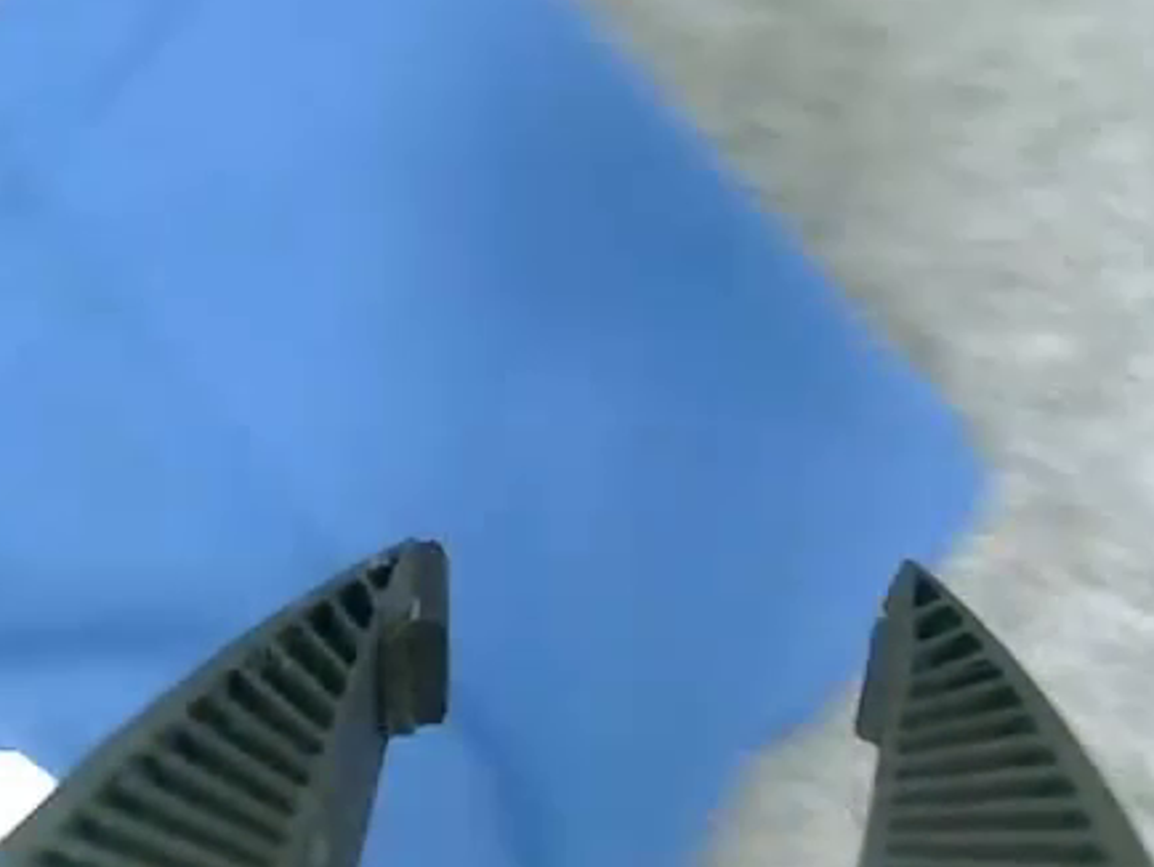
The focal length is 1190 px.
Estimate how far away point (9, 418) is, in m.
0.196
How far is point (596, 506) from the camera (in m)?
0.201
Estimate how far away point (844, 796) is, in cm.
20.5
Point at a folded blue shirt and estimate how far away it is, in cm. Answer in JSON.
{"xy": [349, 253], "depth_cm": 19.8}
